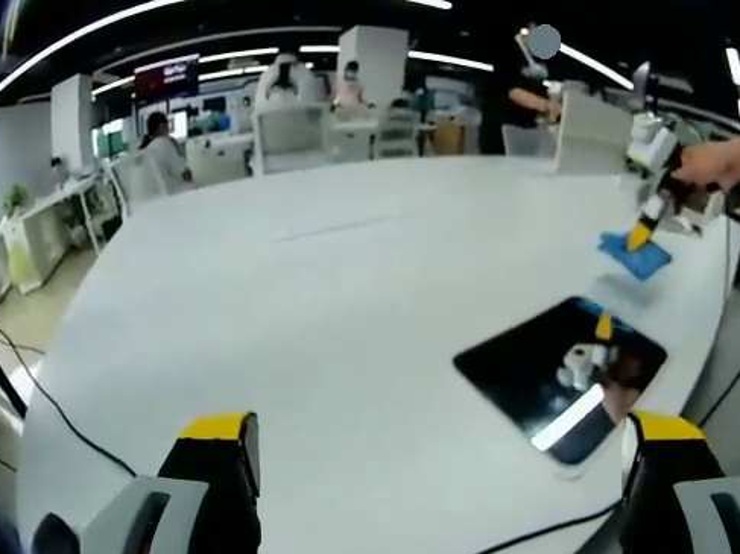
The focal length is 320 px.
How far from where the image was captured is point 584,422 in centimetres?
21.1

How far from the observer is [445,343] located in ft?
1.06

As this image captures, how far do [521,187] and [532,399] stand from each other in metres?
0.83

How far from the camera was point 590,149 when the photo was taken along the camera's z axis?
1.10 m

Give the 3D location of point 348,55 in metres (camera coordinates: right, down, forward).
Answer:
(-0.478, -3.308, 4.031)

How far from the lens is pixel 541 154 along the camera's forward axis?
155.8cm

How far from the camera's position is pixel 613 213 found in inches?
28.12

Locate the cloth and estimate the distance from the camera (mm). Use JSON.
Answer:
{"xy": [635, 254], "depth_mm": 346}

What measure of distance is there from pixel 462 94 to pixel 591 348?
5.36 metres

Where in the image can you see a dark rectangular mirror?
(559, 366)

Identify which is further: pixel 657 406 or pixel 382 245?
pixel 382 245

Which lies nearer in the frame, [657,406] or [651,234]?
[657,406]

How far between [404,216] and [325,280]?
282mm

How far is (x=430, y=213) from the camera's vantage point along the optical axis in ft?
2.20

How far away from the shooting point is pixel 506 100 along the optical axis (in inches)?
57.41

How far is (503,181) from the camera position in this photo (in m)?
0.95

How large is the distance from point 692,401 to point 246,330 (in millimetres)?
513

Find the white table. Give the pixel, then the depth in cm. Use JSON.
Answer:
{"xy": [324, 311], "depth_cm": 38.5}

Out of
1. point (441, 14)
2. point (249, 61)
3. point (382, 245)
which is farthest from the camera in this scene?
point (249, 61)

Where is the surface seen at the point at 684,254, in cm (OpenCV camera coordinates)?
(73.9, -5.4, 49.1)
